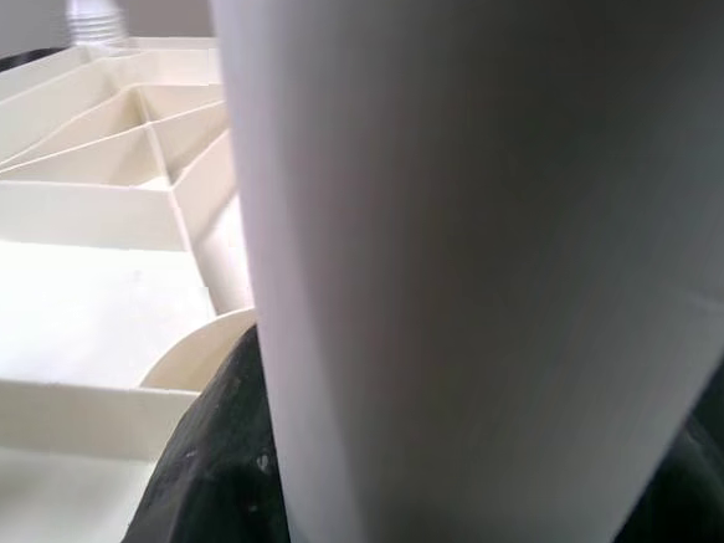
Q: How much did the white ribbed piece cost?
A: can't tell from the photo
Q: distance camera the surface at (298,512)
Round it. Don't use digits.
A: Six centimetres.
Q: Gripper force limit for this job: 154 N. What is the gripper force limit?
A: The gripper force limit is 154 N.
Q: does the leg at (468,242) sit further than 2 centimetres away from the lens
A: Yes.
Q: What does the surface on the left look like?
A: white plastic with raised dividing ribs
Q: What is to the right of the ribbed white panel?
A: a large pale tapered column
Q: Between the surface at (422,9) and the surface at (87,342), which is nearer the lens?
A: The surface at (422,9).
